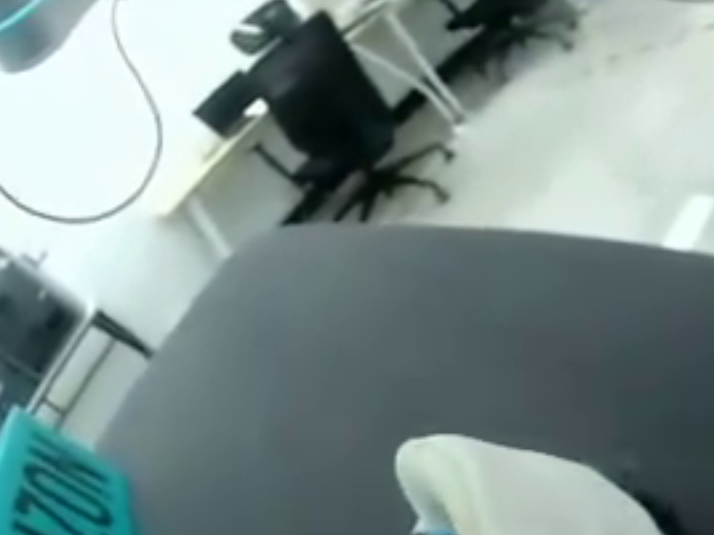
Which is closer to where the photo was taken from, the point at (75, 517) or the point at (166, 299)?
=> the point at (75, 517)
Give the range difference of the point at (523, 81) relative to the point at (382, 259).
=> around 234 cm
what is distance of the point at (699, 67) to the camera
=> around 189 cm
Can you tell me whether the point at (158, 355) or the point at (568, 83) is closer to the camera?
=> the point at (158, 355)
Measure the straight-line distance from the point at (699, 67) to the point at (523, 81).
=> around 106 cm
What distance is there between the point at (158, 355) and the point at (382, 259)?
=> around 48 cm
